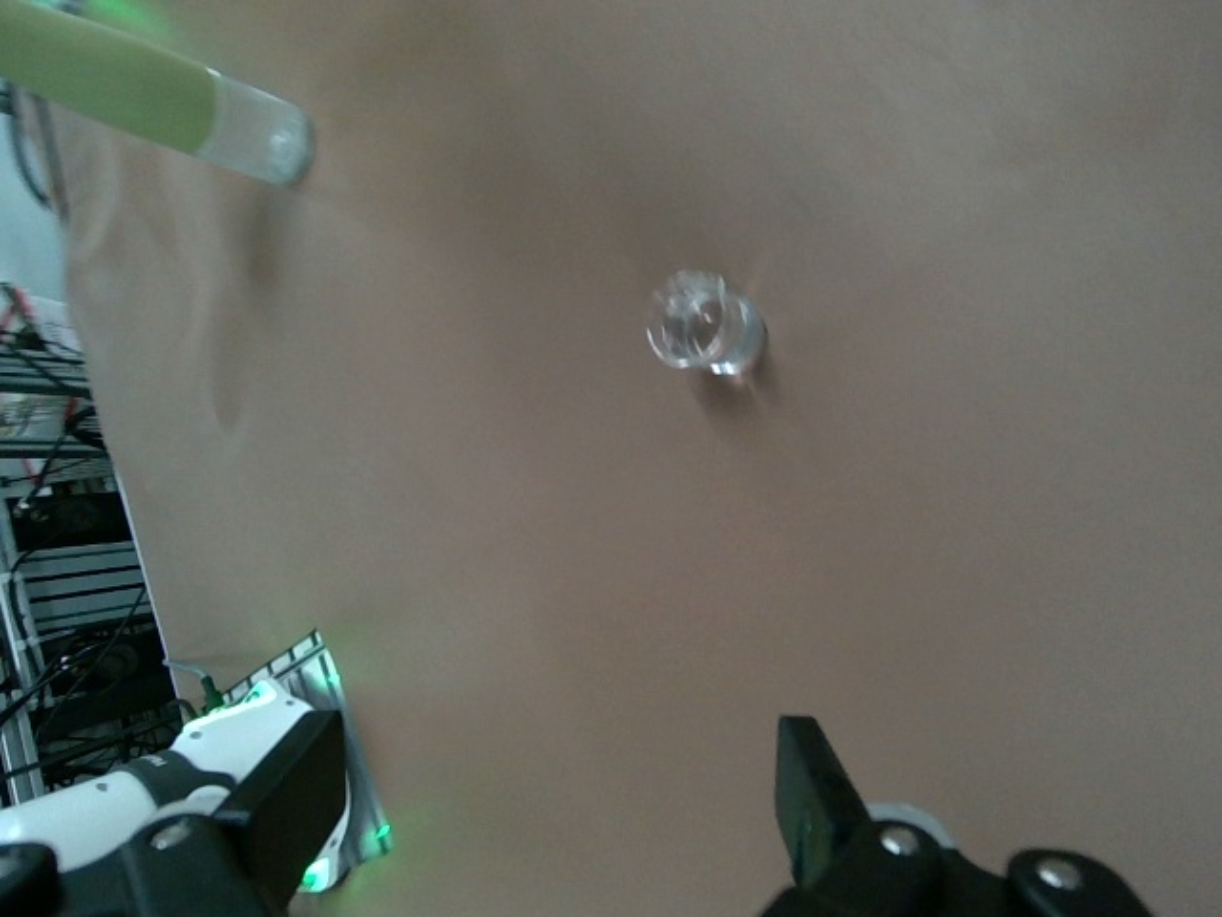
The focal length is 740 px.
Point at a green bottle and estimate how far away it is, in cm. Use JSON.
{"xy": [165, 94], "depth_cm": 55.4}
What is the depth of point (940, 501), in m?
0.38
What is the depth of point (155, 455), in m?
0.81
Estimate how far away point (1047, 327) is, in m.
0.35
